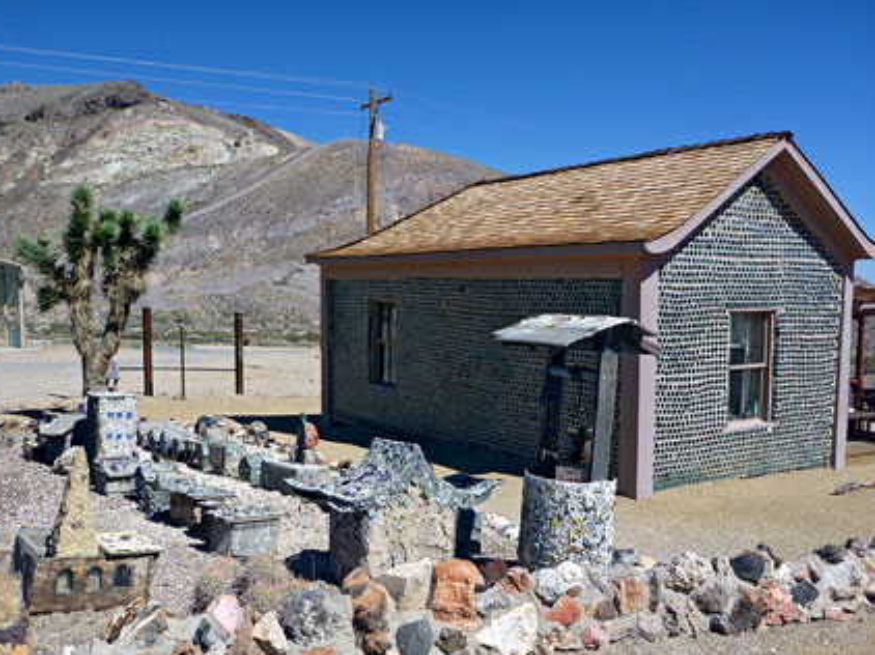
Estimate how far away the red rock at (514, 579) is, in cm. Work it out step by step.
Opposite edges: (496, 584), (531, 584)
Physical span ≈ 22.4 cm
Span in pixels = 531 - 496 = 35 px
Focal length ≈ 910 px
Depth = focal length * physical span / span in pixels = 910 * 22.4 / 35 = 582.4 cm
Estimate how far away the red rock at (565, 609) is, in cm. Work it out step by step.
Opposite edges: (551, 622), (574, 599)
Physical span ≈ 21.0 cm
Span in pixels = sqrt((574 - 551)^2 + (622 - 599)^2) = 33 px
Depth = focal length * physical span / span in pixels = 910 * 21.0 / 33 = 579.1 cm
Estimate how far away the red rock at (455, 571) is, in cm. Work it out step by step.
Opposite edges: (433, 567), (479, 576)
Physical span ≈ 30.0 cm
Span in pixels = sqrt((479 - 433)^2 + (576 - 567)^2) = 47 px
Depth = focal length * physical span / span in pixels = 910 * 30.0 / 47 = 580.9 cm
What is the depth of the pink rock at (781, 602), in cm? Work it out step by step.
Opposite edges: (774, 583), (774, 626)
Physical span ≈ 29.8 cm
Span in pixels = 626 - 583 = 43 px
Depth = focal length * physical span / span in pixels = 910 * 29.8 / 43 = 630.7 cm
